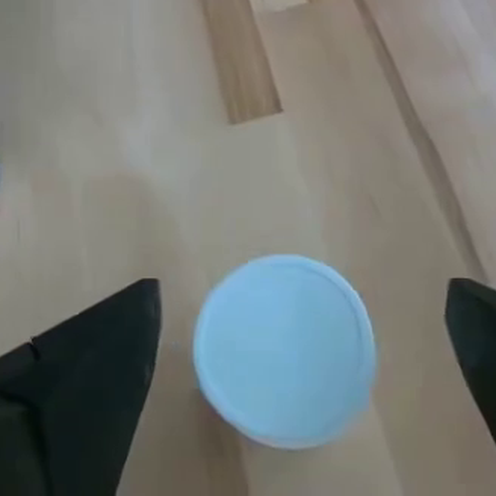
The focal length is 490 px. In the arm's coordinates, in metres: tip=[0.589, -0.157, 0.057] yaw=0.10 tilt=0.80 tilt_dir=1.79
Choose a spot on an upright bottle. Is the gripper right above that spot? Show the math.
Upright bottle: pixel (285, 348)
Going straight down, the gripper lands at: (315, 307)
Offset right in the image ≈ -0.006 m
Offset up in the image ≈ -0.010 m
Image right, in the arm's axes = (cos(yaw), sin(yaw)) = (cos(0.10), sin(0.10)) = (0.995, 0.100)
Image up, in the arm's axes = (-sin(yaw), cos(yaw)) = (-0.100, 0.995)
Move = offset right × image right + offset up × image up = -0.006 × (0.995, 0.100) + (-0.010) × (-0.100, 0.995) = (-0.005, -0.011) m
Target = tip + move = (0.589, -0.157) + (-0.005, -0.011) = (0.584, -0.168) m
Distance to move = √((-0.005)² + (-0.011)²) = 0.012 m
Lined up (within 0.02 m)? 0.012 < 0.02, so yes
